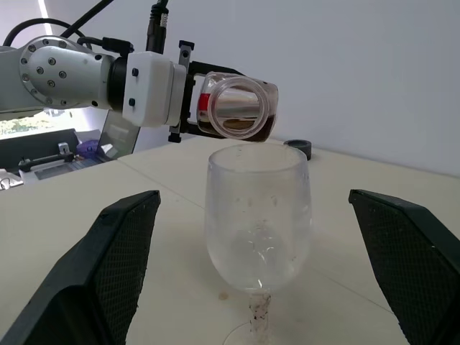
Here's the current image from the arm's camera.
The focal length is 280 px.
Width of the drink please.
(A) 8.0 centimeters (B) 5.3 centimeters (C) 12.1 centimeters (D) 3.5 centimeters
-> B
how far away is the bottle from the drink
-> 1.7 centimeters.
